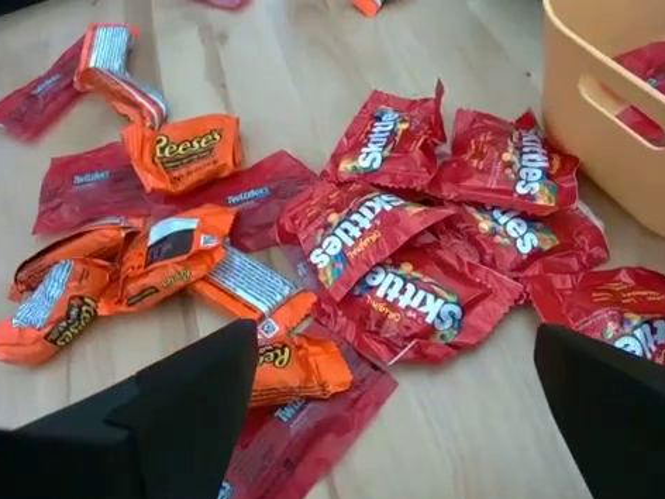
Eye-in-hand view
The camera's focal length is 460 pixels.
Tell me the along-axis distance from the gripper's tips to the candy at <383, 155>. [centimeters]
16.4 centimeters
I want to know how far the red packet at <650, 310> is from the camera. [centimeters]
19.4 centimeters
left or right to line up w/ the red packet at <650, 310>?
right
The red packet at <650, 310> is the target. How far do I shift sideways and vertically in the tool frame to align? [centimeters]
11.5 centimeters to the right / 3.4 centimeters down
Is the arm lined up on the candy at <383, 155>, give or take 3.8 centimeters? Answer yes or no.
yes
